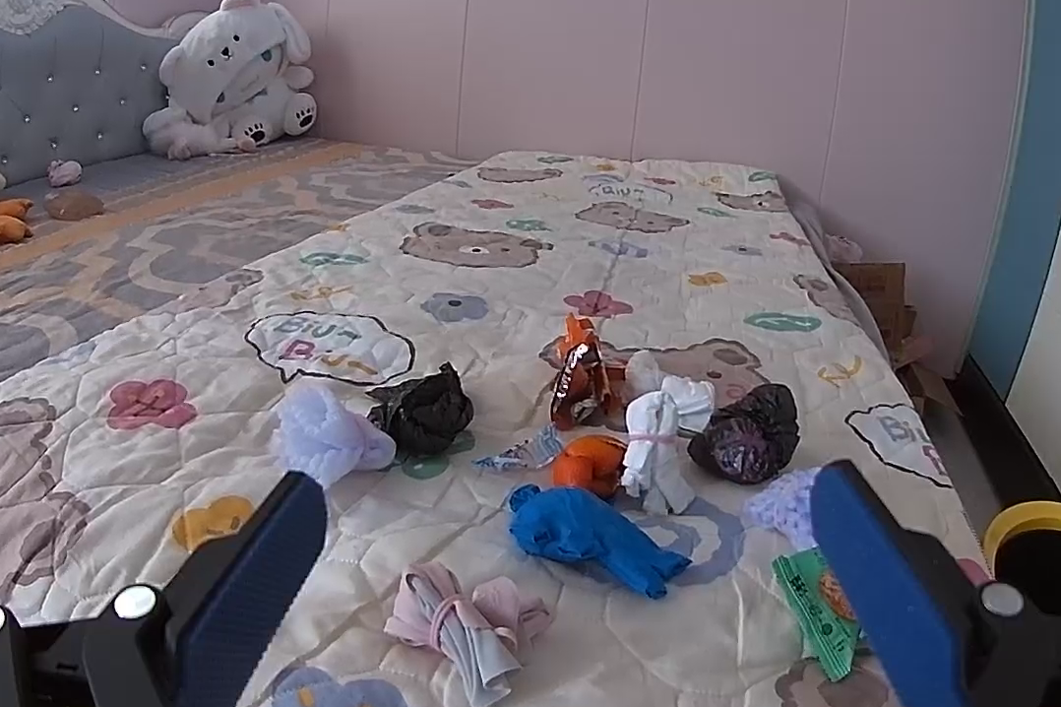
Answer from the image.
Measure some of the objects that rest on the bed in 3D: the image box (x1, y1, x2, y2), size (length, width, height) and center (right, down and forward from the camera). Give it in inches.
1. blue cloth: [508, 485, 691, 599], [4.7, 2.2, 1.0], [1.1, 4.2, 13.3] in

